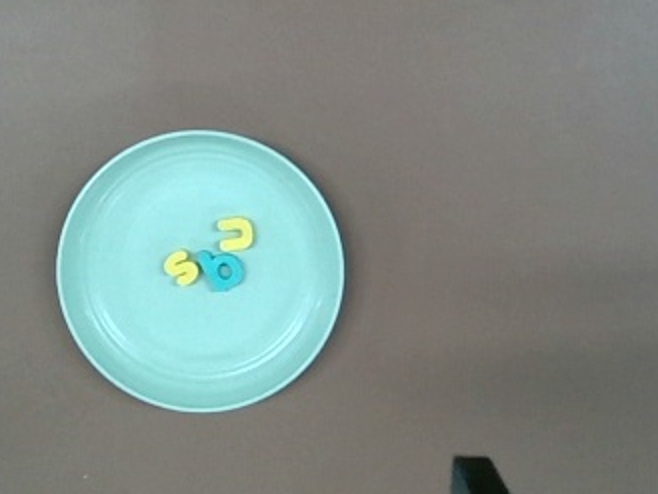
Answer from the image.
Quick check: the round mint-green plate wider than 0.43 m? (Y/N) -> N
